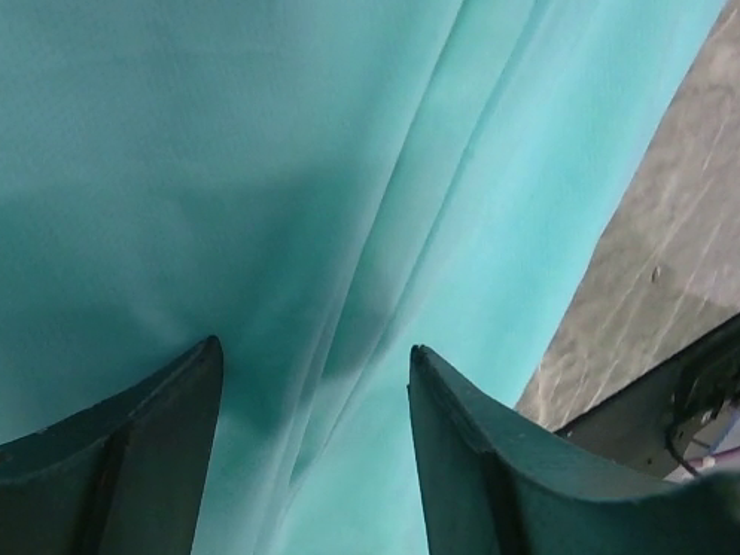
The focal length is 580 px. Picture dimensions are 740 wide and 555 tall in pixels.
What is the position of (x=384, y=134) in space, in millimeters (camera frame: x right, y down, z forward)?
(4, -39, 158)

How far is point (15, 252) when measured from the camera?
114 mm

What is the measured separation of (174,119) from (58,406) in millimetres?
72

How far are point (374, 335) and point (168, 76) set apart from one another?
0.319 ft

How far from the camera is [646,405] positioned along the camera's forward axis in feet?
1.199

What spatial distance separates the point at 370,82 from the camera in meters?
0.149

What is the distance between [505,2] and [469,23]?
1.3cm

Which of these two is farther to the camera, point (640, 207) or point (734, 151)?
point (734, 151)

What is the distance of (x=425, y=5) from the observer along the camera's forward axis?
0.149 m

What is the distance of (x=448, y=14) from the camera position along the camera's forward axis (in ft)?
0.510

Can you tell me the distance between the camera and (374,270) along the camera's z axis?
175 millimetres

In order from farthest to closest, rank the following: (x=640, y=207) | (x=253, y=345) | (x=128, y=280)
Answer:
(x=640, y=207) → (x=253, y=345) → (x=128, y=280)

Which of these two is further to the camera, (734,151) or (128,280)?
(734,151)

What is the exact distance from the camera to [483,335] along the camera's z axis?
22.2cm

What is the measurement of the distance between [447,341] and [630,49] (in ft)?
0.384

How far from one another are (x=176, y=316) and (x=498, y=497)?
98mm

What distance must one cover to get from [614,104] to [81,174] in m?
0.176

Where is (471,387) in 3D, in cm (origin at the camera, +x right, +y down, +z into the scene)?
(1.9, 2.1, 11.3)

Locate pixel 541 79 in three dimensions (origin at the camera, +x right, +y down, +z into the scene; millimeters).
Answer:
(54, -63, 188)

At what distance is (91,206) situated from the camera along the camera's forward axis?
119mm

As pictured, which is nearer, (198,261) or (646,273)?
(198,261)

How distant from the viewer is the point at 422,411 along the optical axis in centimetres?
13.0

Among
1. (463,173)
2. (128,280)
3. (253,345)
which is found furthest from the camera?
(463,173)
